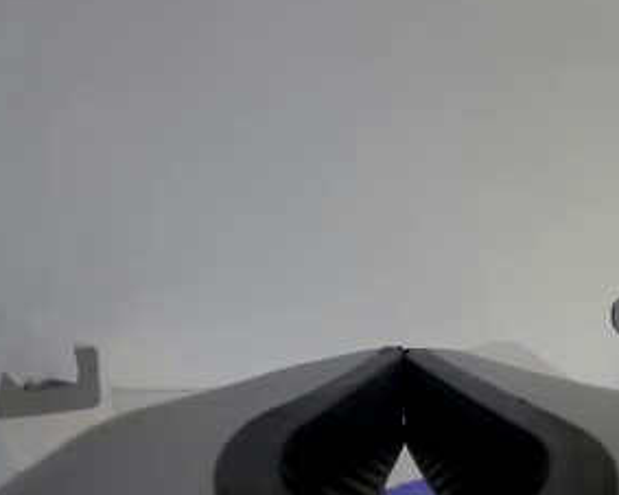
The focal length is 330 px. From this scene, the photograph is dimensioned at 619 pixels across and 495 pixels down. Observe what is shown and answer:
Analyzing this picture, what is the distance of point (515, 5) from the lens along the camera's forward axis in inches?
13.74

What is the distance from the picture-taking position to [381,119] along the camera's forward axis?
0.375 m

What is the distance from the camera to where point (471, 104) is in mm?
388

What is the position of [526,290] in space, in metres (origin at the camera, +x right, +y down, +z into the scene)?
(0.380, 0.089, 0.511)

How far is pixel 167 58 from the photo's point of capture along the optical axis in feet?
1.030

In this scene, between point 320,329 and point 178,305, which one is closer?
point 178,305

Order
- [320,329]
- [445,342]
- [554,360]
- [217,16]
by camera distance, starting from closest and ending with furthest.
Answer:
[217,16]
[320,329]
[445,342]
[554,360]

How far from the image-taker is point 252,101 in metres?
0.344

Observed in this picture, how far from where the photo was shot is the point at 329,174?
15.16 inches

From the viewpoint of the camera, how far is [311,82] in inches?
13.67

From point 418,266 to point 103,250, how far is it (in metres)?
0.393

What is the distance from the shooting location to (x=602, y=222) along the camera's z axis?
51.2cm

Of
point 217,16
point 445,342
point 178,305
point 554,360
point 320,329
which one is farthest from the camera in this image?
point 554,360

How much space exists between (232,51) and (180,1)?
81 millimetres

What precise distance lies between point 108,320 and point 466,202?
49.1 centimetres

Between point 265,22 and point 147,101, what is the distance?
0.152 m

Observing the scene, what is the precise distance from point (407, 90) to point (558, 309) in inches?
21.26

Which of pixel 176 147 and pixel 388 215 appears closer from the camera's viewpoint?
pixel 176 147

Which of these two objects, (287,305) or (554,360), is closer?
(287,305)

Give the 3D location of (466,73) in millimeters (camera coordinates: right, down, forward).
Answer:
(208, -238, 372)

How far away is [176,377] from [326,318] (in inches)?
8.26

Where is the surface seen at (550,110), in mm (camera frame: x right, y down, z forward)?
(388, -220, 413)

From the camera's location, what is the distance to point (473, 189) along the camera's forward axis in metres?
0.428
